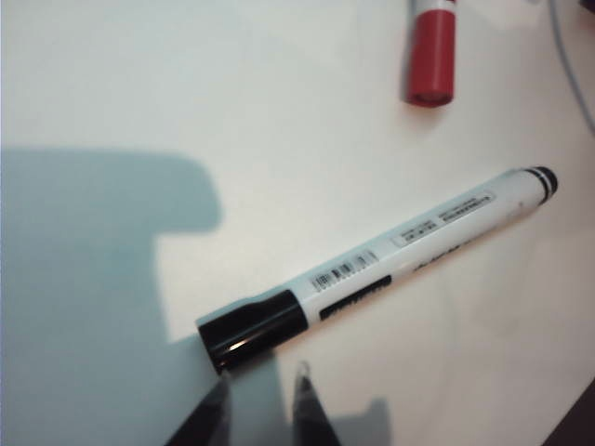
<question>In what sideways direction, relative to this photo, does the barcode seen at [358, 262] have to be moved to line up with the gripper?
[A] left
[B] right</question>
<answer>A</answer>
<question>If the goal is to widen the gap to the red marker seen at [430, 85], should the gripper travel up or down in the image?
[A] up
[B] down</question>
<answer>B</answer>
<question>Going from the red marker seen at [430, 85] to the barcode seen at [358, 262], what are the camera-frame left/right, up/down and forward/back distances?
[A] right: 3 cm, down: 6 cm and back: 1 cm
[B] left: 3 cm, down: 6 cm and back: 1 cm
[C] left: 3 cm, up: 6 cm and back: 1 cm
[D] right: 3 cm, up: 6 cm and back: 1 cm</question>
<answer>B</answer>
